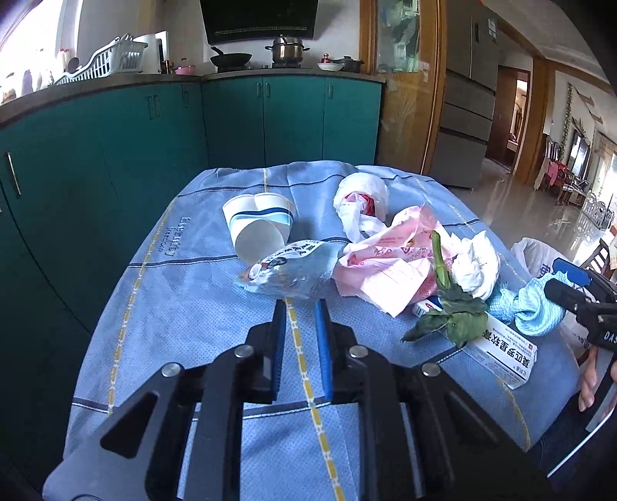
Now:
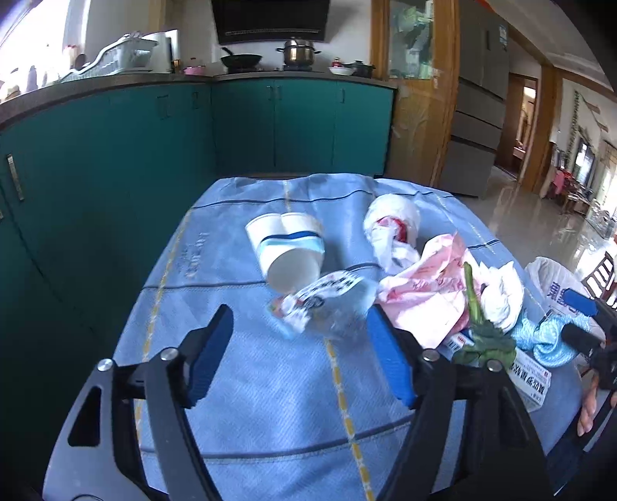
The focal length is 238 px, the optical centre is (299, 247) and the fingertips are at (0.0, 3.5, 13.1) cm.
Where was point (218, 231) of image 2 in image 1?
[199, 216]
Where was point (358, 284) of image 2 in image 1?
[320, 248]
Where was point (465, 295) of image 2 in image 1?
[431, 261]
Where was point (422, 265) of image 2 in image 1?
[388, 235]
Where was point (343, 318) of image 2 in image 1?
[306, 281]
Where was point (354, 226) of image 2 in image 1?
[326, 206]
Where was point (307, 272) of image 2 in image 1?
[272, 242]
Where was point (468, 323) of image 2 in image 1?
[436, 290]
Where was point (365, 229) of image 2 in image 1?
[335, 206]
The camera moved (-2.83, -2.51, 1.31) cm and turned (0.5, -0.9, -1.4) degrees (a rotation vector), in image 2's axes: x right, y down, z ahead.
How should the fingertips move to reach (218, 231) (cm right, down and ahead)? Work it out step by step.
Match in image 1: (199, 216)
Lens distortion: too large to triangulate
Depth: about 30.4 cm
Right of the camera: about -10.7 cm
Down from the camera: about -2.1 cm
Offset = (right, down, depth) - fingertips = (-10.7, -2.1, 30.4) - (0.0, 3.5, 13.1) = (-10.7, -5.6, 17.3) cm
If I closed now, would that point be between the fingertips? no
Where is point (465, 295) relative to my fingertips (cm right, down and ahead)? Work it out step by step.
Match in image 1: (431, 261)
Lens distortion: too large to triangulate
Depth: about 16.8 cm
Right of the camera: about 14.6 cm
Down from the camera: about 4.2 cm
Offset = (right, down, depth) - fingertips = (14.6, 4.2, 16.8) - (0.0, 3.5, 13.1) = (14.6, 0.7, 3.7) cm
If I closed now, would that point be between the fingertips? no
